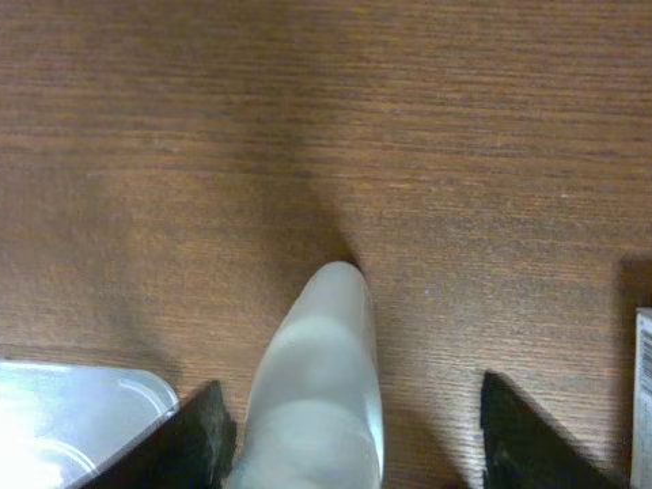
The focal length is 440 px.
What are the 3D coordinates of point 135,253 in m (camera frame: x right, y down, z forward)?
(-0.085, 0.004, 0.198)

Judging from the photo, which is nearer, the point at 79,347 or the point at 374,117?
the point at 374,117

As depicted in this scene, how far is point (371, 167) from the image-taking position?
0.184m

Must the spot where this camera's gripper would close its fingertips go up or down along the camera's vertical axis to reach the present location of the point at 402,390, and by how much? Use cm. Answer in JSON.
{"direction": "down", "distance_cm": 3.0}

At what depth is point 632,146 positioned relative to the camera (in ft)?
0.568

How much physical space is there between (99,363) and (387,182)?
0.510ft

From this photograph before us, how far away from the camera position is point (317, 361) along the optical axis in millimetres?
121

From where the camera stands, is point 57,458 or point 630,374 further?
point 630,374

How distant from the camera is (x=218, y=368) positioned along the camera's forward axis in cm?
20.1

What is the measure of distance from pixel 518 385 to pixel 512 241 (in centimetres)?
6.3

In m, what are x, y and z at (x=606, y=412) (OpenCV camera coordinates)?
(0.121, 0.072, 0.186)

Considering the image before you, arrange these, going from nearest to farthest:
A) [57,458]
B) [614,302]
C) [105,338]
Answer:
[57,458]
[614,302]
[105,338]

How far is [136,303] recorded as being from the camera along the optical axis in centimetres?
20.1

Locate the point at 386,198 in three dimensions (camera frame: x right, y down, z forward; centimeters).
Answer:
(2.5, -1.9, 18.5)

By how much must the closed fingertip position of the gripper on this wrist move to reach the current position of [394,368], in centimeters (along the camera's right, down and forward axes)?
(2.9, 2.0, 9.8)

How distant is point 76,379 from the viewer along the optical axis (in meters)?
0.208

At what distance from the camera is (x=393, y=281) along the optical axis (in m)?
0.189

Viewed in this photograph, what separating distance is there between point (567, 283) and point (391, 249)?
0.244 feet

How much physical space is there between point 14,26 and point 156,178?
0.091 metres

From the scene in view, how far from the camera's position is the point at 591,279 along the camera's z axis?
0.592 feet

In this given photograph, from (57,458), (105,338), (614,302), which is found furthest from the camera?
(105,338)

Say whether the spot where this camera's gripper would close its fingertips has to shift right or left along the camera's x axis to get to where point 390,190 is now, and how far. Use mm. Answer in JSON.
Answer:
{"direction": "right", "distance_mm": 25}

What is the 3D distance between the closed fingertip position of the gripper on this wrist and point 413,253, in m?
0.103

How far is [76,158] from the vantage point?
0.196 metres

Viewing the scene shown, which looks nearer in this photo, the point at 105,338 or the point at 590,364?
the point at 590,364

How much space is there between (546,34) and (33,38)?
0.216m
